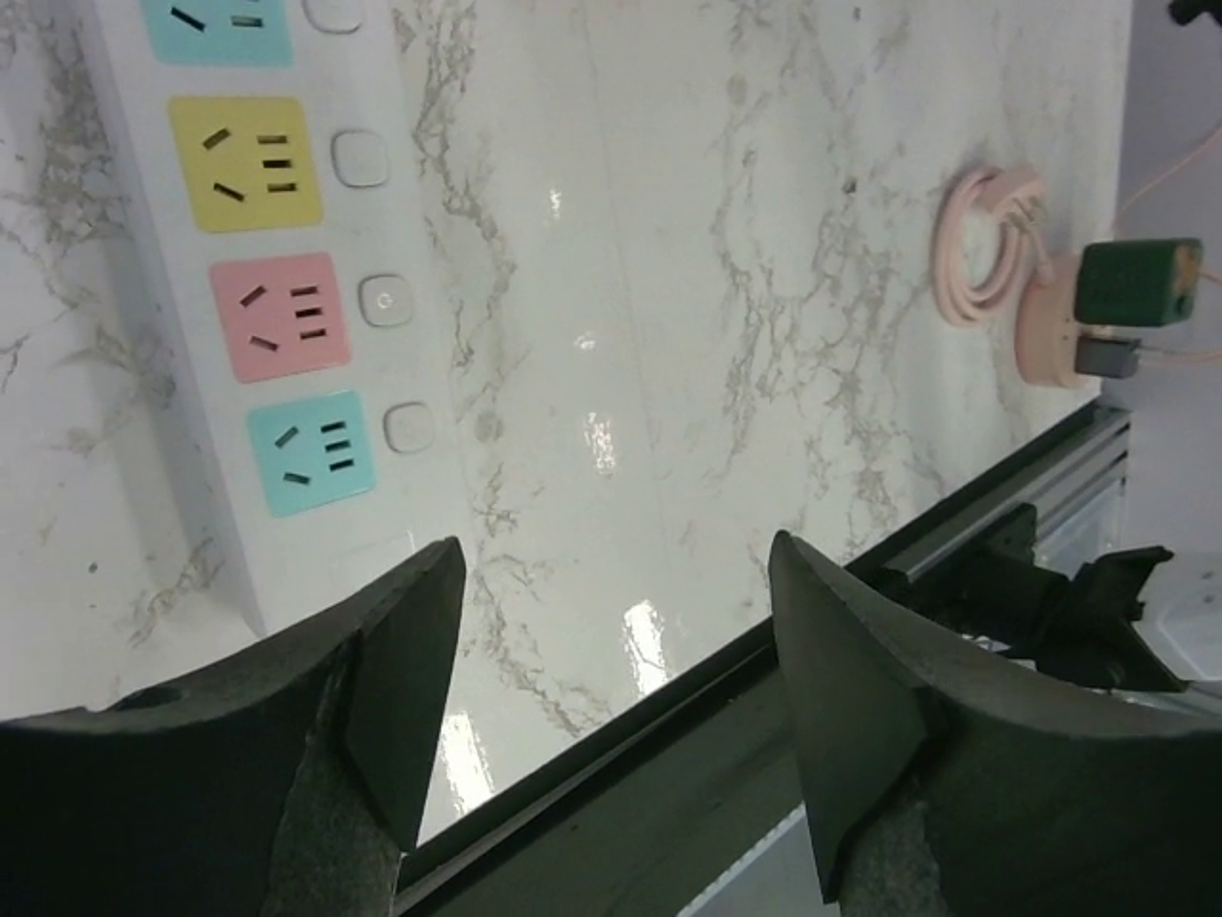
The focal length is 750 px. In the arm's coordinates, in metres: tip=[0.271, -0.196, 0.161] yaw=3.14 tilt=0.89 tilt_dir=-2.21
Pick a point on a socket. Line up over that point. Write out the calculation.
Socket: at (312, 440)
Spot straight below the gripper: (396, 457)
Error right in the image ~ -0.026 m
Error up in the image ~ 0.009 m
Image right, in the arm's axes = (cos(yaw), sin(yaw)) = (cos(3.14), sin(3.14)) = (-1.000, 0.002)
Image up, in the arm's axes = (-sin(yaw), cos(yaw)) = (-0.002, -1.000)
Move = error right * image right + error up * image up = -0.026 * (-1.000, 0.002) + 0.009 * (-0.002, -1.000) = (0.026, -0.009) m
Target = tip + move = (0.271, -0.196) + (0.026, -0.009) = (0.297, -0.205) m
Length of the move = sqrt(0.026**2 + (-0.009)**2) = 0.028 m
Lined up before the move (within 0.02 m)? 0.028 >= 0.02, so no
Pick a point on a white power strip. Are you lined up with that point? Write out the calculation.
White power strip: at (252, 113)
Spot straight below the gripper: (396, 457)
Error right in the image ~ -0.036 m
Error up in the image ~ 0.101 m
Image right, in the arm's axes = (cos(yaw), sin(yaw)) = (cos(3.14), sin(3.14)) = (-1.000, 0.002)
Image up, in the arm's axes = (-sin(yaw), cos(yaw)) = (-0.002, -1.000)
Move = error right * image right + error up * image up = -0.036 * (-1.000, 0.002) + 0.101 * (-0.002, -1.000) = (0.036, -0.101) m
Target = tip + move = (0.271, -0.196) + (0.036, -0.101) = (0.307, -0.297) m
Length of the move = sqrt(0.036**2 + (-0.101)**2) = 0.107 m
Lined up (within 0.02 m)? 0.107 >= 0.02, so no
